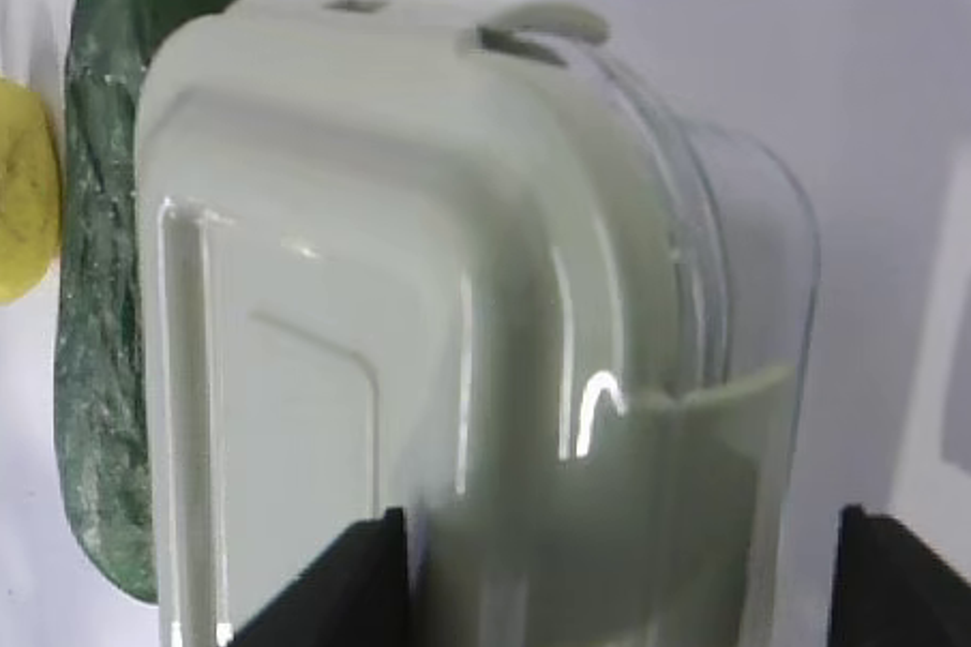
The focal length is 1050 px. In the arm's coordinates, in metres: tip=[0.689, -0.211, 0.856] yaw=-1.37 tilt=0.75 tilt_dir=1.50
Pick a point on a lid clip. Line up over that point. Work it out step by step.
Lid clip: at (646, 433)
Spot straight below the gripper: (618, 581)
Error right in the picture ≈ 0.012 m
Error up in the picture ≈ 0.023 m
Picture right, in the arm's axes = (cos(yaw), sin(yaw)) = (cos(-1.37), sin(-1.37)) = (0.199, -0.980)
Picture up, in the arm's axes = (-sin(yaw), cos(yaw)) = (0.980, 0.199)
Move = error right · picture right + error up · picture up = 0.012 · (0.199, -0.980) + 0.023 · (0.980, 0.199) = (0.025, -0.007) m
Goal = tip + move = (0.689, -0.211) + (0.025, -0.007) = (0.714, -0.218) m
Distance to move = √(0.025² + (-0.007)²) = 0.026 m
Lined up before the move (within 0.02 m)? 0.026 ≥ 0.02, so no
